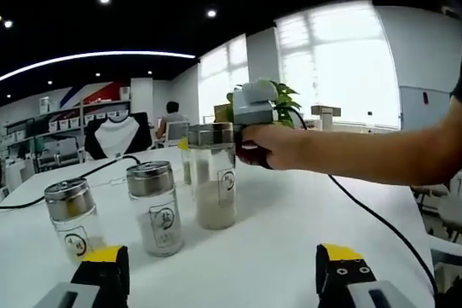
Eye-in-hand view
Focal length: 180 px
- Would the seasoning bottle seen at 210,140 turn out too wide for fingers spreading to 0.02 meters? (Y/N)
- Y
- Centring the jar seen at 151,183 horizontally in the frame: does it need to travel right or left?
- Right
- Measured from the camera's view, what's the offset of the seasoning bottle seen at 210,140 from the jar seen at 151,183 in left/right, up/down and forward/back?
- Right by 0.047 meters, up by 0.042 meters and forward by 0.044 meters
